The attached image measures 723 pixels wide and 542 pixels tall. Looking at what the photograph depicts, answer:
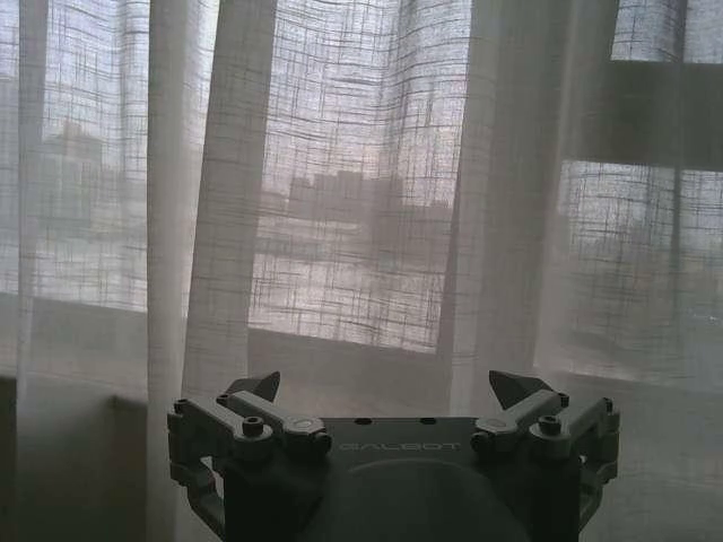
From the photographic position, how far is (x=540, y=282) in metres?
0.49

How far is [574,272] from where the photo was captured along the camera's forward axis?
463 mm

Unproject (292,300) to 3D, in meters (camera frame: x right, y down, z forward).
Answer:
(-0.075, 0.024, 0.477)

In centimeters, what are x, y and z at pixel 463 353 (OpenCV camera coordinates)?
(10.3, 7.7, 45.5)

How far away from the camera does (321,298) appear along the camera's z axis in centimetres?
48.3

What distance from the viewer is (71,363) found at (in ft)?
1.90

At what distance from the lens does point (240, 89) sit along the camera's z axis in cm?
44.8

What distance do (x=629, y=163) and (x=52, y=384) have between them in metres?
0.72

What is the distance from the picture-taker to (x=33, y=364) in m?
0.57

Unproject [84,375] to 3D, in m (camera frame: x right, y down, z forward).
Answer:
(-0.365, 0.127, 0.582)

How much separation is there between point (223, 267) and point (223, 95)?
172 millimetres

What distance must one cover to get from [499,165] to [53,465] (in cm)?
67.3

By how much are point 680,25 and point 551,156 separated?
173 mm

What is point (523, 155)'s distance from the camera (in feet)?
1.62

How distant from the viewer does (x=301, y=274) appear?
0.48m

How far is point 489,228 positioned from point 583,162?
0.12m

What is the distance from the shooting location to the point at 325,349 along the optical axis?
1.595 ft

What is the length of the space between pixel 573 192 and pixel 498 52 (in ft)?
0.53
